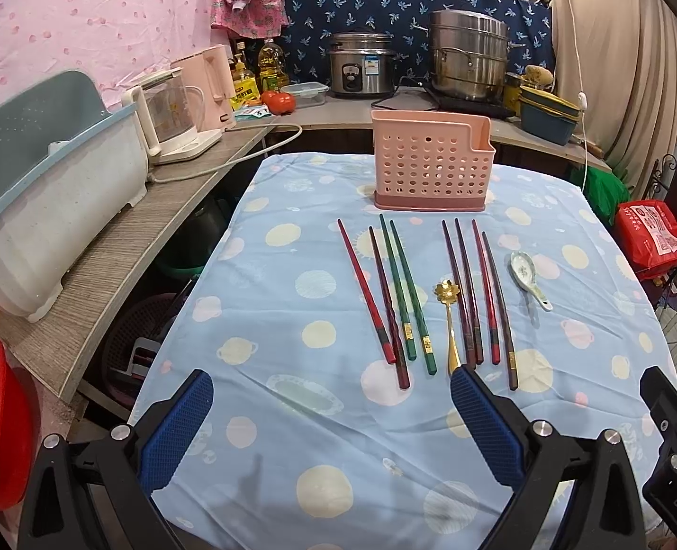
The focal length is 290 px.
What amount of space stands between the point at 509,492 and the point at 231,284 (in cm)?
38.3

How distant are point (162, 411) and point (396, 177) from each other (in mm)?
413

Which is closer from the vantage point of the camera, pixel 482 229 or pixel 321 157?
pixel 482 229

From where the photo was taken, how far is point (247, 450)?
21.0cm

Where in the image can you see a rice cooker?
[361, 71]

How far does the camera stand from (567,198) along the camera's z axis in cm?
46.4

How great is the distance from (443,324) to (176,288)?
2.063 feet

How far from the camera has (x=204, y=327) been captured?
12.22 inches

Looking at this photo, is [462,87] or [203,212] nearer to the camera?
[203,212]

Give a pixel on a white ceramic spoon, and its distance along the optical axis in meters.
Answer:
(528, 279), 0.319 meters

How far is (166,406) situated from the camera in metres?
0.076

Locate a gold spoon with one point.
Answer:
[450,324]

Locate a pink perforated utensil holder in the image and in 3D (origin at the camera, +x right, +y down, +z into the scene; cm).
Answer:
(432, 168), at (13.7, -15.5, 38.9)

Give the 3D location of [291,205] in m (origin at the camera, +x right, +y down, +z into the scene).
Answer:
(-0.079, -0.117, 0.477)

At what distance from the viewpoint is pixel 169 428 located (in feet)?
0.228

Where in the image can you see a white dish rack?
[45,222]

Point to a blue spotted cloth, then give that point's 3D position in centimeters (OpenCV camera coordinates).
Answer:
(282, 270), at (-7.2, -0.6, 36.7)

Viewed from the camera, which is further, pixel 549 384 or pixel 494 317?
pixel 494 317

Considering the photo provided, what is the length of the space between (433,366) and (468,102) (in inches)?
35.33

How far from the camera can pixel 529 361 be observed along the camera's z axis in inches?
9.63

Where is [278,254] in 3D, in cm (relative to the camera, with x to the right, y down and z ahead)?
(-8.1, -2.9, 38.9)

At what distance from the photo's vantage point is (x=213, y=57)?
20.05 inches

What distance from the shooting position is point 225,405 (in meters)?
0.241
